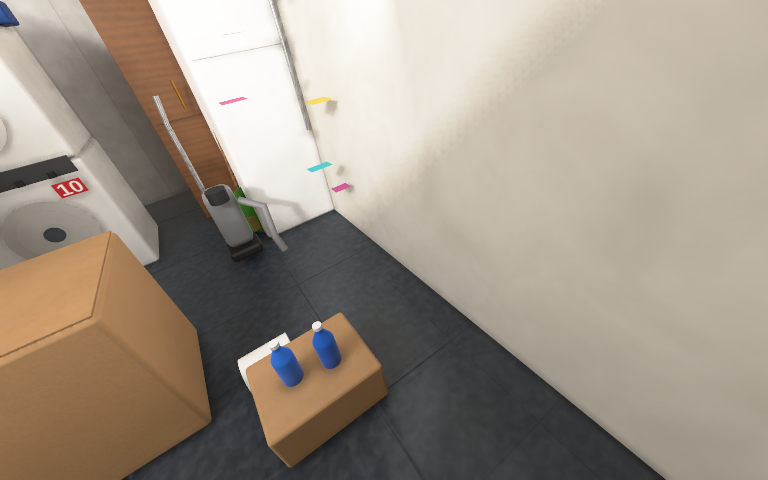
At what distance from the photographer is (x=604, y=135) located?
2.163 ft

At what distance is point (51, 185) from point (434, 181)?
2.296 m

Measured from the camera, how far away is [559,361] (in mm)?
1092

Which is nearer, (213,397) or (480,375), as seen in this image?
(480,375)

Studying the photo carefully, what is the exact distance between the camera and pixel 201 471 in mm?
1134

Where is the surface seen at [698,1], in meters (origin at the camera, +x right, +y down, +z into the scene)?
(0.494, -0.375, 0.472)

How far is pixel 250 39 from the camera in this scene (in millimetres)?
1751

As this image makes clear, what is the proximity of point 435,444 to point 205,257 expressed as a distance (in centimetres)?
205.5

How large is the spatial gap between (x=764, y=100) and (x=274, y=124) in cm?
212.0

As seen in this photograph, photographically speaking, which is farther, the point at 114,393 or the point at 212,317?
the point at 212,317

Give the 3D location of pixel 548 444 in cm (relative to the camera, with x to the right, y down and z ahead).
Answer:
(57.2, 71.1, 104.3)

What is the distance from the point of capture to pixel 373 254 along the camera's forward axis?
202.4 cm

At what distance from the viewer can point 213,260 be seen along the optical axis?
7.368 ft

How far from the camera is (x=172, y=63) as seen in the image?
7.216 feet

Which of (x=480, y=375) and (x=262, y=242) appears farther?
(x=262, y=242)

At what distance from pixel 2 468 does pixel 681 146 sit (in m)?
1.923

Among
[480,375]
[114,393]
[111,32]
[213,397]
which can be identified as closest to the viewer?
[114,393]

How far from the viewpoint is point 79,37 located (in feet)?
8.287

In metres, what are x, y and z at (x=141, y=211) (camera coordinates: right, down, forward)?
(-2.038, -0.240, 2.523)

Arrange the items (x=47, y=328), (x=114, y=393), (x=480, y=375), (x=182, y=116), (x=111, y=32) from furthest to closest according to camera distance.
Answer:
(x=182, y=116) > (x=111, y=32) > (x=480, y=375) > (x=114, y=393) > (x=47, y=328)

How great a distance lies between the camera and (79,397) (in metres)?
0.926

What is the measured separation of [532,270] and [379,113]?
36.34 inches

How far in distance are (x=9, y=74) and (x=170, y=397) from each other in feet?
6.322
